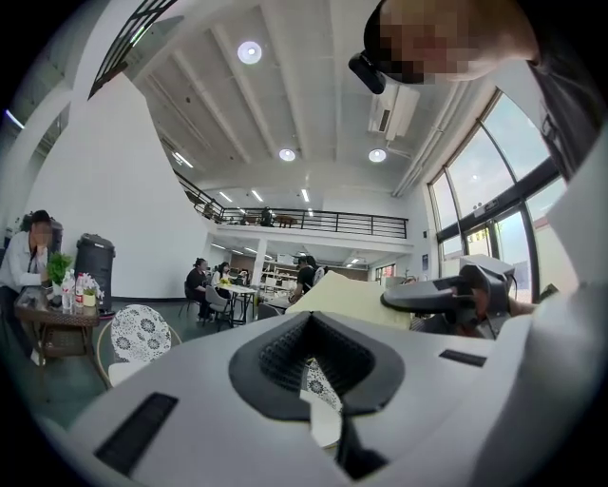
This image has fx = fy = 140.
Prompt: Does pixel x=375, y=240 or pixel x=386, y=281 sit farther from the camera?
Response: Farther: pixel x=386, y=281

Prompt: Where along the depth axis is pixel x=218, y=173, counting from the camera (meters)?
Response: That's 5.68 m.

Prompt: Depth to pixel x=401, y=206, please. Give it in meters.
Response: The camera is 4.87 m from pixel x=401, y=206.

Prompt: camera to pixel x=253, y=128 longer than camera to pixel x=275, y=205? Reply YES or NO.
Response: NO

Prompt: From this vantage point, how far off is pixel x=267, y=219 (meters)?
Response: Maybe 5.64 m.

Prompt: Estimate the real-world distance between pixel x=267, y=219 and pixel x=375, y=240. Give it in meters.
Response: The distance is about 4.15 m.

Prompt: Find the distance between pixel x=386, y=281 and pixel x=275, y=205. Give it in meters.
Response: About 5.86 m.

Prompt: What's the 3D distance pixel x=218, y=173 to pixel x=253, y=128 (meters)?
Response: Approximately 2.83 m.

